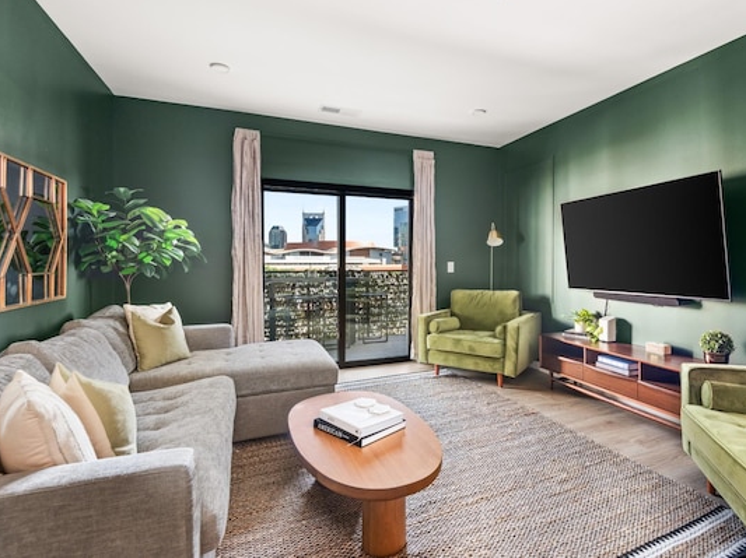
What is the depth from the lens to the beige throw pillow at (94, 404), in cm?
151.0
